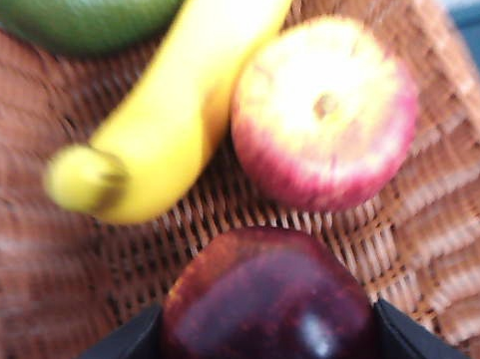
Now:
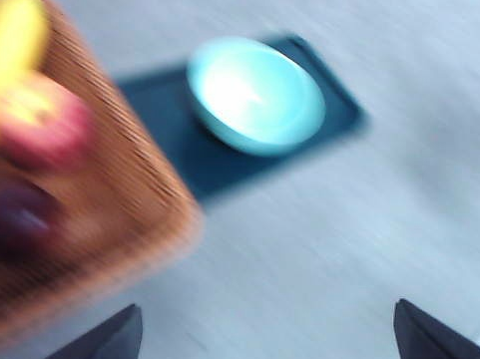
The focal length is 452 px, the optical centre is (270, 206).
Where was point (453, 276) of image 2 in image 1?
out of view
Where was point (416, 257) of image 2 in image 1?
out of view
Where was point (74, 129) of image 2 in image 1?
[392, 148]
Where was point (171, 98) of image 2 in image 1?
out of view
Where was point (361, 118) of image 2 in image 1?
out of view
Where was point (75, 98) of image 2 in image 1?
[402, 74]
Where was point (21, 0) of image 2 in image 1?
out of view
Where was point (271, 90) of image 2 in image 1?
out of view
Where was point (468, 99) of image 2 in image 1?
out of view
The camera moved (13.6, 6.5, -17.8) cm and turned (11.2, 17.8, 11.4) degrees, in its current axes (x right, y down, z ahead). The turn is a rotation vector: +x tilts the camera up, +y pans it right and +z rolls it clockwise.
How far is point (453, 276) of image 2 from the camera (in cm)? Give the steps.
In image 1: out of view, so can't triangulate
Estimated depth ≈ 46.9 cm
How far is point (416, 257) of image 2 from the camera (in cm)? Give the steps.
In image 1: out of view, so can't triangulate
Estimated depth ≈ 46.6 cm
